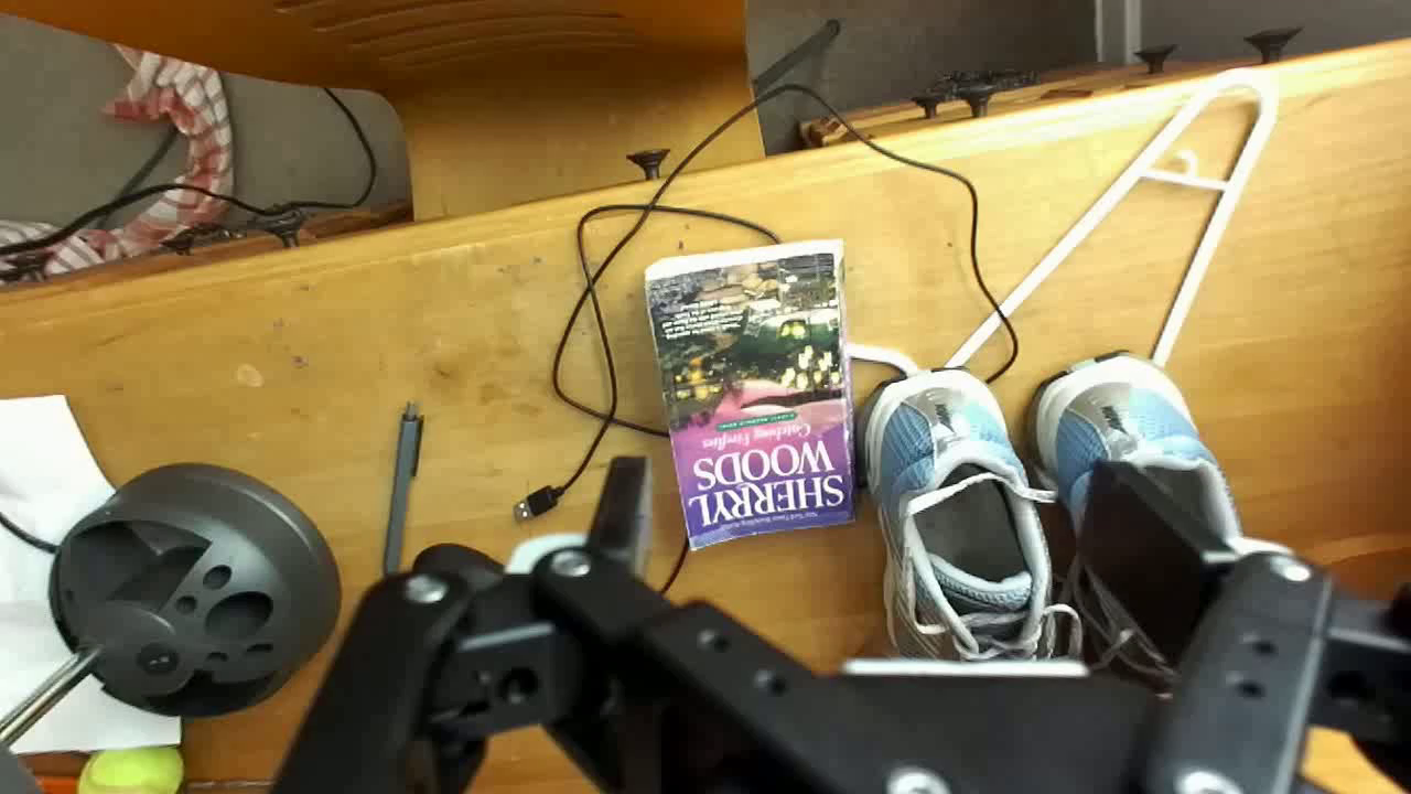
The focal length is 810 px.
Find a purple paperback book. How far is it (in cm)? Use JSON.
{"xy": [742, 304], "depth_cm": 44.1}
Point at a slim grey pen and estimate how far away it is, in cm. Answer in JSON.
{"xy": [409, 428], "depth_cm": 51.8}
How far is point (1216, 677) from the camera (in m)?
0.086
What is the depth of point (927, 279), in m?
0.472
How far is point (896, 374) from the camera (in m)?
0.491
